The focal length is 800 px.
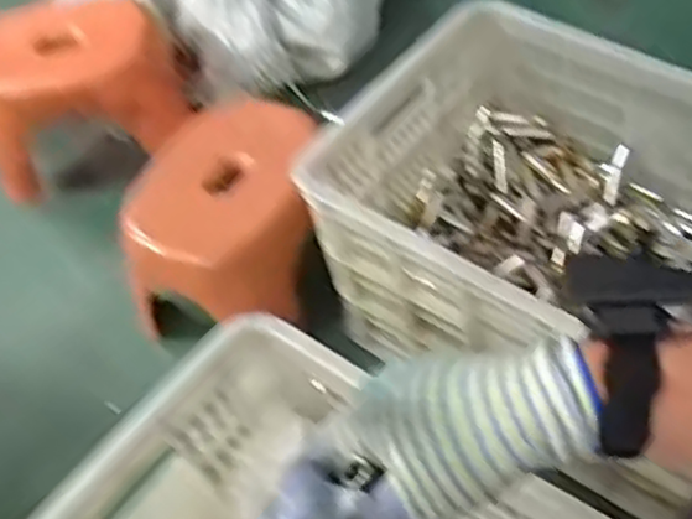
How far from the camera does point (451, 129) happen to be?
101.2cm

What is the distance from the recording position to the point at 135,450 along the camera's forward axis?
71.9cm

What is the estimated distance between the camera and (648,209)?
3.055 feet

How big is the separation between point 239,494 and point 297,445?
7.1 centimetres

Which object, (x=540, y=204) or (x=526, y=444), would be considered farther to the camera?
(x=540, y=204)

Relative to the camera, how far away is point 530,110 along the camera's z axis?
1.003 m

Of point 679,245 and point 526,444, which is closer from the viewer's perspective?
point 526,444

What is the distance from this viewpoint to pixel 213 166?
982 mm

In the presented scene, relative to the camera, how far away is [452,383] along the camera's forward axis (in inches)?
15.30

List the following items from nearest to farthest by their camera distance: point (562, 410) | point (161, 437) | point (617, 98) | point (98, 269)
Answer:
1. point (562, 410)
2. point (161, 437)
3. point (617, 98)
4. point (98, 269)

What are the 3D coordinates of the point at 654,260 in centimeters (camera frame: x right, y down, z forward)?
(36.0, 0.2, 89.9)

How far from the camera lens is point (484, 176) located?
1007 millimetres

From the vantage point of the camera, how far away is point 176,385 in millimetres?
731

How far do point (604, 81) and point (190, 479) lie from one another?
609mm

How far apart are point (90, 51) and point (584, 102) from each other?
71.0 cm

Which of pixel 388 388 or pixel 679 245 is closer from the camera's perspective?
pixel 388 388

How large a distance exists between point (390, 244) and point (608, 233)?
30.7 centimetres

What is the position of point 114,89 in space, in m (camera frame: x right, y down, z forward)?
(-0.315, -0.236, 1.164)

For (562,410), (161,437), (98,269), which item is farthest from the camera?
(98,269)

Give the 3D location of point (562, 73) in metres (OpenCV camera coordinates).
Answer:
(0.260, -0.224, 0.934)

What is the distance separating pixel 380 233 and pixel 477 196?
0.273 metres

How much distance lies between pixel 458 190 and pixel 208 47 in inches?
20.10

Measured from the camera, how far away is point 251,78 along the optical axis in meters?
1.257
